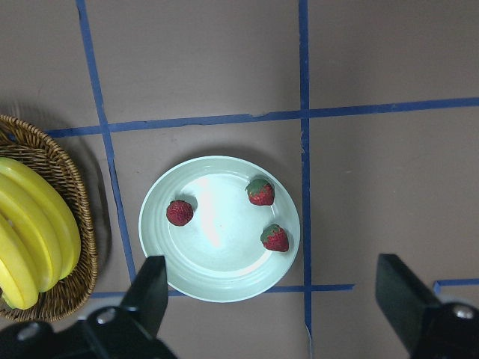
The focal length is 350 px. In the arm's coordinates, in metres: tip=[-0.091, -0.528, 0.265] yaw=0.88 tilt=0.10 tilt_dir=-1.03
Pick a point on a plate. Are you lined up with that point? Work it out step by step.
Plate: at (218, 261)
Where the gripper would land: (267, 144)
Offset right in the image ≈ -0.063 m
Offset up in the image ≈ -0.153 m
Image right, in the arm's axes = (cos(yaw), sin(yaw)) = (cos(0.88), sin(0.88)) = (0.637, 0.771)
Image up, in the arm's axes = (-sin(yaw), cos(yaw)) = (-0.771, 0.637)
Move = offset right × image right + offset up × image up = -0.063 × (0.637, 0.771) + (-0.153) × (-0.771, 0.637) = (0.078, -0.146) m
New position = tip + move = (-0.091, -0.528) + (0.078, -0.146) = (-0.013, -0.674) m
Length of the move = √(0.078² + (-0.146)²) = 0.166 m
Lined up (within 0.02 m)? 0.166 ≥ 0.02, so no
